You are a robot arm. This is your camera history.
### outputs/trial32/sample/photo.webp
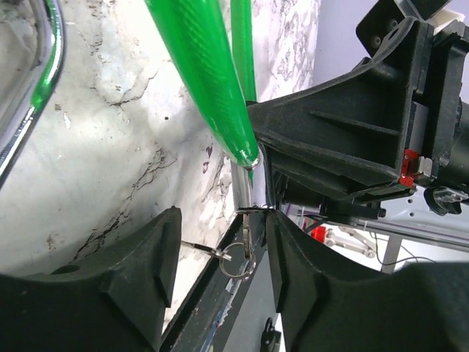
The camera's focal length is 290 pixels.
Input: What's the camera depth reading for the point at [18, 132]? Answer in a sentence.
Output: Measured from the camera, the point at [18, 132] is 6.9 cm away.
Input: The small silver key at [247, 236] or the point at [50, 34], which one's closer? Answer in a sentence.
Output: In the depth comparison of the point at [50, 34] and the small silver key at [247, 236], the closer one is the point at [50, 34].
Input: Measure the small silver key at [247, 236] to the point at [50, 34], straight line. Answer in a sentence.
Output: As the crow flies, the small silver key at [247, 236] to the point at [50, 34] is 11.4 cm.
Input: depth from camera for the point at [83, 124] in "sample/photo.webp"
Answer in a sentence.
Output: The point at [83, 124] in "sample/photo.webp" sits 9.9 cm from the camera.
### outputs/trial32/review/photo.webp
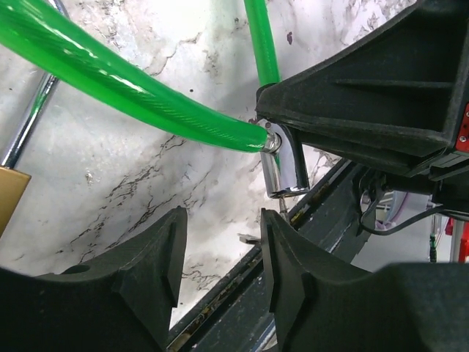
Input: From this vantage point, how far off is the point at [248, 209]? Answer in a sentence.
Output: In camera coordinates, the point at [248, 209] has a depth of 22.3 cm.
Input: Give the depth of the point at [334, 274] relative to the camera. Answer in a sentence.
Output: Relative to the camera, the point at [334, 274] sits at a depth of 6.7 cm.
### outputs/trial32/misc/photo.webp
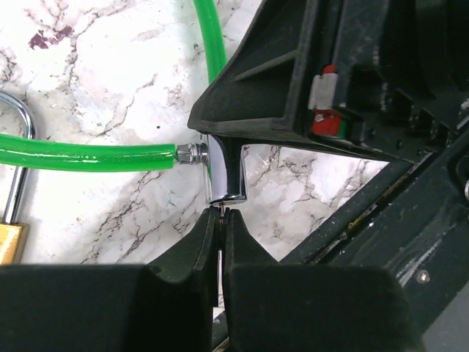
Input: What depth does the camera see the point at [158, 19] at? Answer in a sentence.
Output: Relative to the camera, the point at [158, 19] sits at a depth of 18.4 cm.
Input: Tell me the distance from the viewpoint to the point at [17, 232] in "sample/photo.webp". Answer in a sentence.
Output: The distance from the camera to the point at [17, 232] in "sample/photo.webp" is 8.4 cm.
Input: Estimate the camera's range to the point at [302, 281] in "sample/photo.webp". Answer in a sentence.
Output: From where the picture was taken, the point at [302, 281] in "sample/photo.webp" is about 8.0 cm away.
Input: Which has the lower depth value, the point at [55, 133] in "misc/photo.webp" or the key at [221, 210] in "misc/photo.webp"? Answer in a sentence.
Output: Between the point at [55, 133] in "misc/photo.webp" and the key at [221, 210] in "misc/photo.webp", the one more in the foreground is the key at [221, 210] in "misc/photo.webp".
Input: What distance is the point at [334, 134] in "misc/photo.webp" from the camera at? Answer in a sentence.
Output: The camera sees the point at [334, 134] in "misc/photo.webp" at a depth of 7.8 cm.
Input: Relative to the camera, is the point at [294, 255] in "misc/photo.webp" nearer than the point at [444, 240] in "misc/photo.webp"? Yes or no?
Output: Yes.
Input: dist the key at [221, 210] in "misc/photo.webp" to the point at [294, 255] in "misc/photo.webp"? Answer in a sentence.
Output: The estimated distance from the point at [294, 255] in "misc/photo.webp" to the key at [221, 210] in "misc/photo.webp" is 10.8 cm.
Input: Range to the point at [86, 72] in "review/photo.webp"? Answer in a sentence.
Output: The distance between the lens and the point at [86, 72] in "review/photo.webp" is 6.4 cm.
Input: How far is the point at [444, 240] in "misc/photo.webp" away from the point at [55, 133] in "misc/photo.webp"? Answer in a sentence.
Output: The actual distance between the point at [444, 240] in "misc/photo.webp" and the point at [55, 133] in "misc/photo.webp" is close to 33.1 cm.
